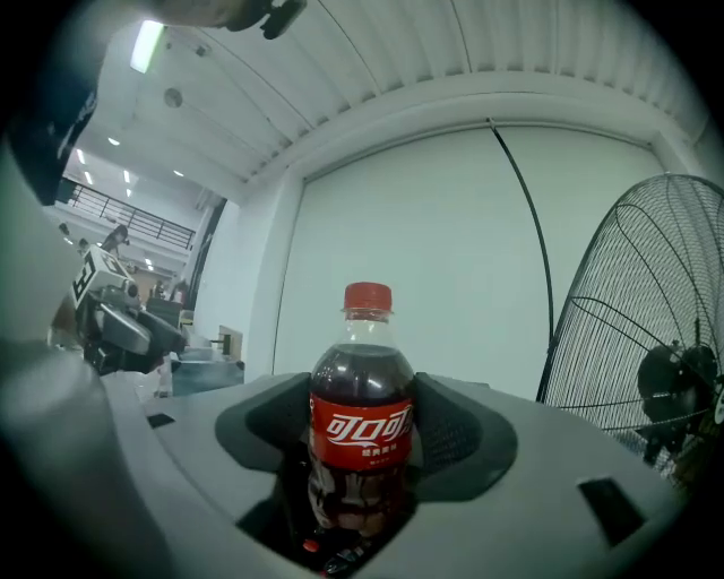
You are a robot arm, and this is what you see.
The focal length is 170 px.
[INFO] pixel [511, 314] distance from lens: 58.7 cm
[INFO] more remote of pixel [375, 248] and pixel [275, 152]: pixel [275, 152]
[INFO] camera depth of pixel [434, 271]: 79.3 cm
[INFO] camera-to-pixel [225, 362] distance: 91.3 cm
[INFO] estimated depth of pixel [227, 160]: 147.7 cm
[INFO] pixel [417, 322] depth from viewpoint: 78.3 cm
